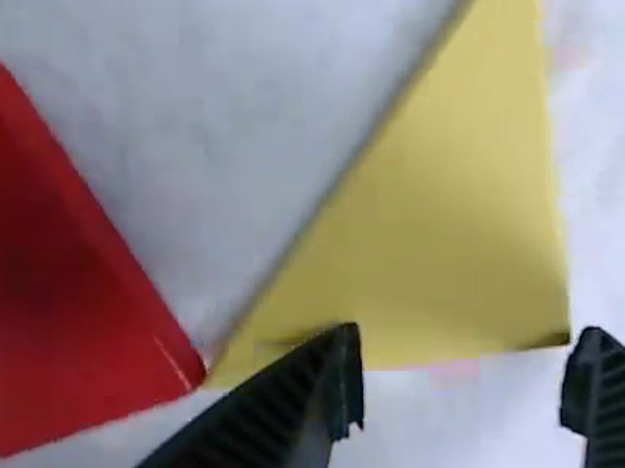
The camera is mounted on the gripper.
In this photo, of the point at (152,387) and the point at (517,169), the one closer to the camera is the point at (517,169).
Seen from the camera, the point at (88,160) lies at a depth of 13.0 centimeters.
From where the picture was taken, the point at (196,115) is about 12.4 centimeters away.
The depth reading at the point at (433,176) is 12.2 centimeters.
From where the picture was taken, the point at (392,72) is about 11.6 centimeters away.
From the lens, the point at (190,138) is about 12.6 centimeters away.
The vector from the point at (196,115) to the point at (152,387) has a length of 5.6 centimeters.
